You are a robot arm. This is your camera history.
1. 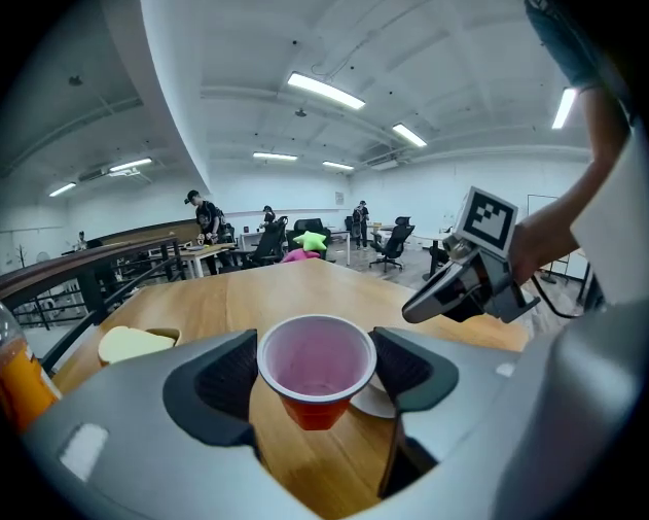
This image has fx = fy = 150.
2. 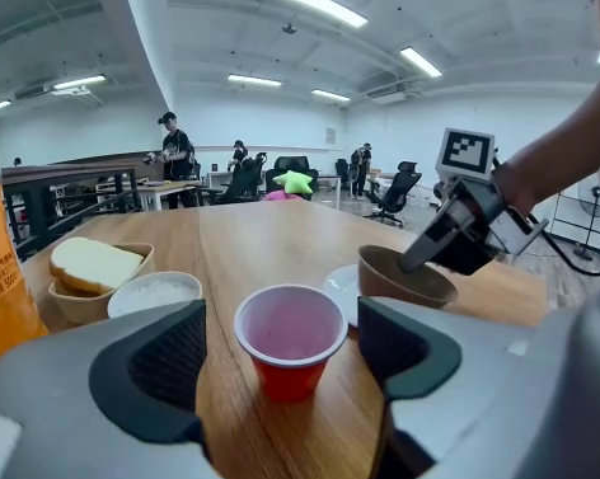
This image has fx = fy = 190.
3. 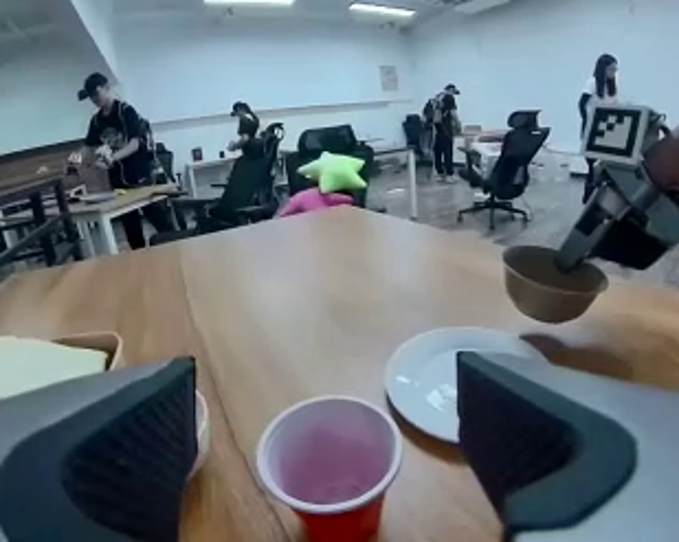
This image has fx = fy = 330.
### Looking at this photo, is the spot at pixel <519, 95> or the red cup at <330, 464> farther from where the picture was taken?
spot at pixel <519, 95>

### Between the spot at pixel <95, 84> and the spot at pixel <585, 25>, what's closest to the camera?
spot at pixel <95, 84>

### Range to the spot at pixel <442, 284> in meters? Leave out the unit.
0.50

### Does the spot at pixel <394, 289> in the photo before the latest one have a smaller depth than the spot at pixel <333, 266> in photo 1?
Yes.

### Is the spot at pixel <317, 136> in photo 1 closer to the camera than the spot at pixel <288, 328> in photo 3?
No.

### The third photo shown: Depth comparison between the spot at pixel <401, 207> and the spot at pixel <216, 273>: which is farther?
spot at pixel <401, 207>

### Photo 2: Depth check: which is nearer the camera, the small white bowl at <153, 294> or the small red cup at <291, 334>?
small red cup

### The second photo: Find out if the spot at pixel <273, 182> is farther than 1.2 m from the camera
Yes.

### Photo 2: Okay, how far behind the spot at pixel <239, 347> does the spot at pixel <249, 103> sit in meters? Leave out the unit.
4.42

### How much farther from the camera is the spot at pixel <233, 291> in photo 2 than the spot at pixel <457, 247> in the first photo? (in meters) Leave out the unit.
0.11

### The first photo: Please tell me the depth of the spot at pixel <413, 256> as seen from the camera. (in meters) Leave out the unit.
4.04

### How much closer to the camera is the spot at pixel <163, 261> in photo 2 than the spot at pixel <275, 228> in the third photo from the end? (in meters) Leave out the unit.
1.72

